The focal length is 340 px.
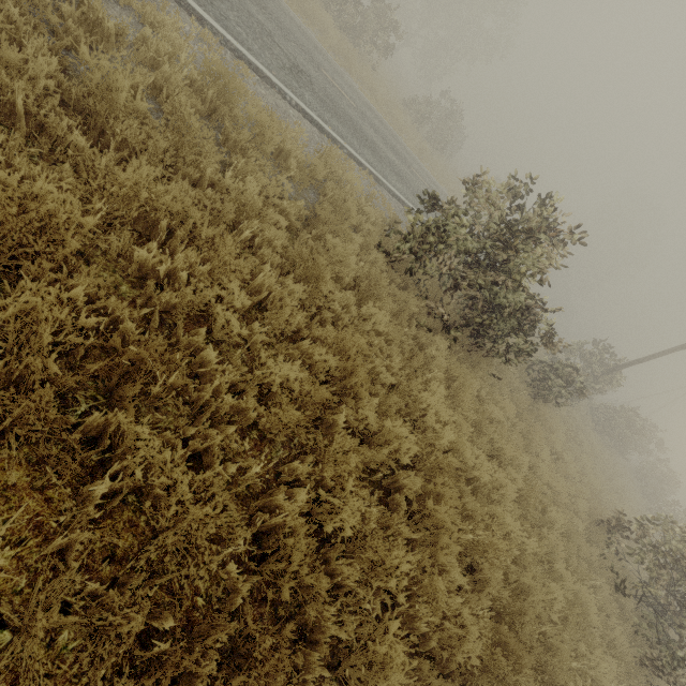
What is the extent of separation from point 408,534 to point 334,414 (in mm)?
1622

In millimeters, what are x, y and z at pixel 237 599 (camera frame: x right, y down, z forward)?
(-770, 1871, 2500)

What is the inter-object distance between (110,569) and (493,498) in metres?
6.15

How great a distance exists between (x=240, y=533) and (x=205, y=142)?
4193 millimetres

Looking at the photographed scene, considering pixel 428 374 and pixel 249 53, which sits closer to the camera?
pixel 428 374

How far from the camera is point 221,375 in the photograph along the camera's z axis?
333 cm

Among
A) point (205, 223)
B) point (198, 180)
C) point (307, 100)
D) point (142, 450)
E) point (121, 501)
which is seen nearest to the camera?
point (142, 450)

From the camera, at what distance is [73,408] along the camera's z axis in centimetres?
244

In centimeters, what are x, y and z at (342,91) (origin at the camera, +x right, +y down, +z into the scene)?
(-2, -863, 1178)

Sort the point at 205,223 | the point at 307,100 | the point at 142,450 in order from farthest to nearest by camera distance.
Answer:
the point at 307,100, the point at 205,223, the point at 142,450

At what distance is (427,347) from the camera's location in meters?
7.16

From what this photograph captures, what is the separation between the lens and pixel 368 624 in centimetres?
329

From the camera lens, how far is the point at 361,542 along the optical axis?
347 centimetres

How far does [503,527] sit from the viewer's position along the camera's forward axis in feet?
19.1

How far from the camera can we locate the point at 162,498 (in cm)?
241

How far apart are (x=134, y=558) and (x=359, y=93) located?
17.3 meters

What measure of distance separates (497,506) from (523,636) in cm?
171

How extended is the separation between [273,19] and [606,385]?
71.0ft

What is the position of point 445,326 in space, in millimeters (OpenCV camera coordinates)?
(2390, -388, 8008)

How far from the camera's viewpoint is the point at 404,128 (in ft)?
64.1

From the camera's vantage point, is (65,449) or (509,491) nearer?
(65,449)

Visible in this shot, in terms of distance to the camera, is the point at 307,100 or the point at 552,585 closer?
the point at 552,585
